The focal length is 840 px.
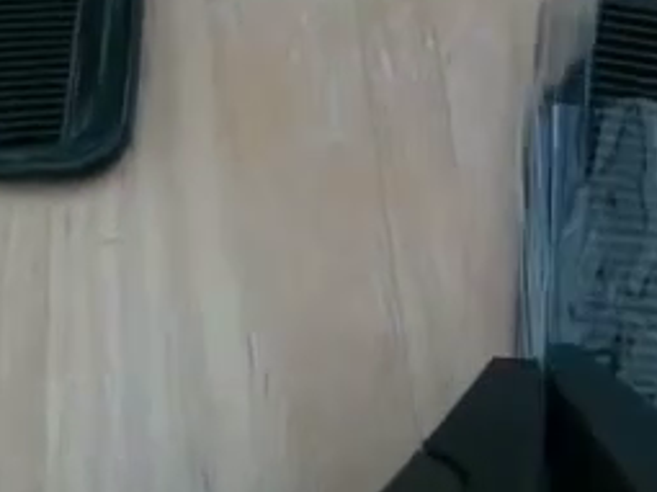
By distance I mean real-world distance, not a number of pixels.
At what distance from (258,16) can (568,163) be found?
0.054 meters

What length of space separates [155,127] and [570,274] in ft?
0.206

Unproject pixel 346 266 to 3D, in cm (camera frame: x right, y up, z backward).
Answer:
(0.3, -0.3, -11.7)

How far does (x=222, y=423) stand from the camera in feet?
0.358

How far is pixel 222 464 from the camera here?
0.107m

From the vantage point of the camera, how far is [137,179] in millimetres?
122

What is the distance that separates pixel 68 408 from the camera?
0.110 m

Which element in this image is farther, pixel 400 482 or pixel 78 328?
pixel 78 328

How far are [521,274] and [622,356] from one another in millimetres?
18

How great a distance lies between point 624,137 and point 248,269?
5.6 cm

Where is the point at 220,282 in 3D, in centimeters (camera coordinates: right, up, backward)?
(-1.4, -0.5, -11.6)

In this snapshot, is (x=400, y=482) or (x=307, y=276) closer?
(x=400, y=482)

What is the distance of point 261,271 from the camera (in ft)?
0.382

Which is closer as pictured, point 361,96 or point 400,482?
point 400,482

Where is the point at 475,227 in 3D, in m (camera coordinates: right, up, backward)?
(0.021, 0.003, -0.119)

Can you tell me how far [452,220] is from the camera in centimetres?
11.9

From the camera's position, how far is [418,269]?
116mm

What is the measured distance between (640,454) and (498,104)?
0.069 meters

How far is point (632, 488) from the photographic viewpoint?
65 millimetres

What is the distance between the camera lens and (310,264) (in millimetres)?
117
